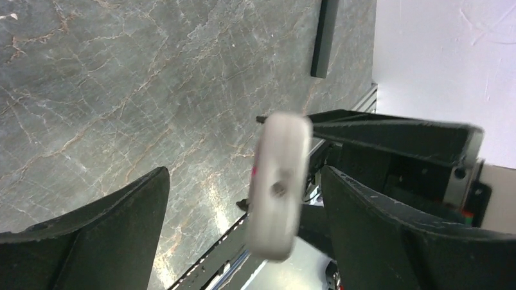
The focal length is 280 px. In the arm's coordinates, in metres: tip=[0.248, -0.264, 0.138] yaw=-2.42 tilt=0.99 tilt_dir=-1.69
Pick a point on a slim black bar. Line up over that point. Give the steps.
Slim black bar: pixel (326, 29)
Going straight down, the gripper lands at: (128, 130)
Error right in the image ≈ 0.325 m
Error up in the image ≈ 0.097 m
Image right, in the arm's axes = (cos(yaw), sin(yaw)) = (cos(-2.42), sin(-2.42)) = (-0.751, -0.661)
Image up, in the arm's axes = (-sin(yaw), cos(yaw)) = (0.661, -0.751)
Move = error right × image right + error up × image up = 0.325 × (-0.751, -0.661) + 0.097 × (0.661, -0.751) = (-0.180, -0.288) m
New position = tip + move = (0.248, -0.264) + (-0.180, -0.288) = (0.068, -0.552) m
Distance to move = √((-0.180)² + (-0.288)²) = 0.340 m
Lined up to begin with (within 0.02 m)? 0.340 ≥ 0.02, so no
